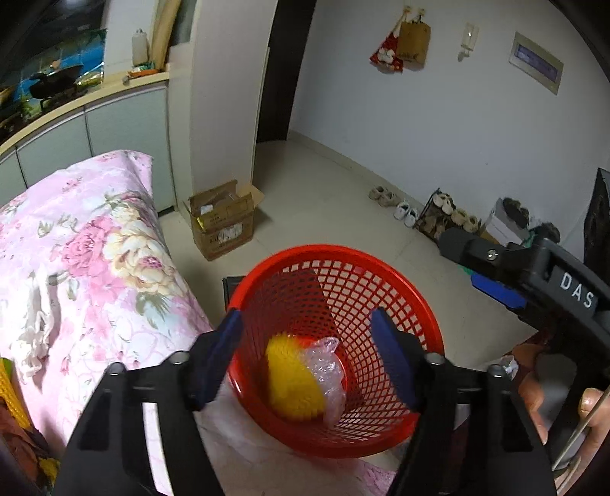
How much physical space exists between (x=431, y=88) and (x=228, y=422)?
5.957 ft

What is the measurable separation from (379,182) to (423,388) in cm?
191.9

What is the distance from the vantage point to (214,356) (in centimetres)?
7.7

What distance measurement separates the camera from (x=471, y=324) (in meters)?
1.04

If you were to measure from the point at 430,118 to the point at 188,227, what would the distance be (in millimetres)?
1668

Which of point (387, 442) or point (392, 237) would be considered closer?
point (387, 442)

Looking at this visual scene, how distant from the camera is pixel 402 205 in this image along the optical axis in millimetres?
1538

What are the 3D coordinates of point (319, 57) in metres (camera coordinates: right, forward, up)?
(0.130, 1.500, 1.682)

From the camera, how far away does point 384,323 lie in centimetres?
9.9

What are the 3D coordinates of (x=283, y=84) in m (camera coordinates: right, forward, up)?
(-0.189, 1.709, 1.510)

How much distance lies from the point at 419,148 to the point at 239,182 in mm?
1266

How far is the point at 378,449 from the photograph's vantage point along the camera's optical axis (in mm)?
118

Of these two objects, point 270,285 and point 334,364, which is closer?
point 270,285

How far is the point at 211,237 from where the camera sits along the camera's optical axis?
922 millimetres

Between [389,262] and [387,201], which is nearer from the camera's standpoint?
[389,262]

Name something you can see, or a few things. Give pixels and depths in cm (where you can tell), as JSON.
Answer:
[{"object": "cardboard box", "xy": [223, 223], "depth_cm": 92.7}, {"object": "pink floral bedspread", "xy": [88, 248]}, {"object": "crumpled clear plastic bag", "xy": [328, 372]}, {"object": "yellow foam net", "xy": [292, 385]}, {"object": "red mesh basket", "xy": [416, 301]}, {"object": "crumpled white tissue", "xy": [36, 324]}]

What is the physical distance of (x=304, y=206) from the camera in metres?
1.41

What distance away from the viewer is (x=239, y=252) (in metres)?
1.07
